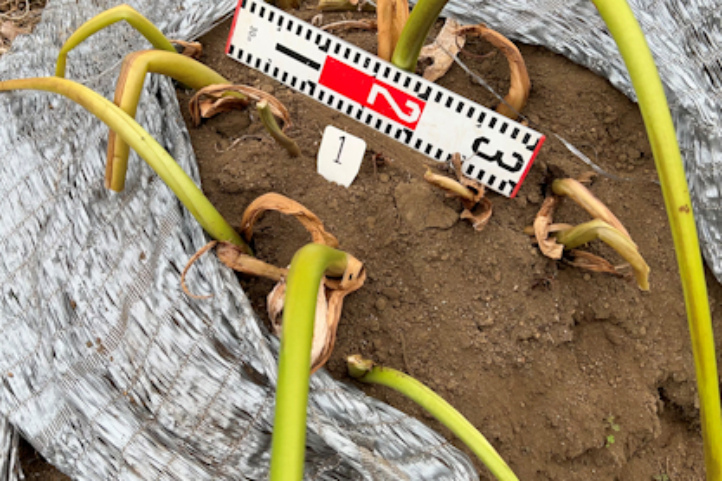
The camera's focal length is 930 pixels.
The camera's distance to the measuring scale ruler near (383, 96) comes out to 0.853 m.
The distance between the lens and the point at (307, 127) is 0.934 m.
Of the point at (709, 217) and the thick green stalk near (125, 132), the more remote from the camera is the point at (709, 217).
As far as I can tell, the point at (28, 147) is 0.962 m from the camera.
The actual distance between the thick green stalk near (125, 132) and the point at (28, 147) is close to 0.241 m.
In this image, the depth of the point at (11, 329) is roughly 0.871 m.
